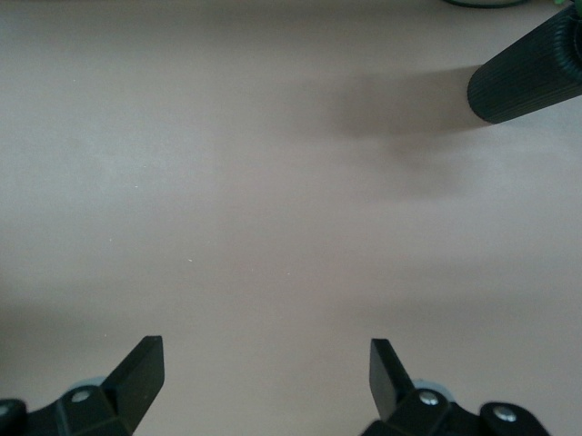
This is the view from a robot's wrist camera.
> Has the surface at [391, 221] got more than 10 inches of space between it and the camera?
yes
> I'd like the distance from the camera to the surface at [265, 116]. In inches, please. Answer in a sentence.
Looking through the camera, the surface at [265, 116] is about 21.7 inches away.
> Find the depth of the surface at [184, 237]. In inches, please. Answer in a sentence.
Along the camera's viewing axis, the surface at [184, 237] is 22.2 inches out.
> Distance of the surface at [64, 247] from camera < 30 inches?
yes
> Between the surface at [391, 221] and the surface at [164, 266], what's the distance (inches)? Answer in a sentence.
The vector from the surface at [391, 221] to the surface at [164, 266] has a length of 14.7 inches.
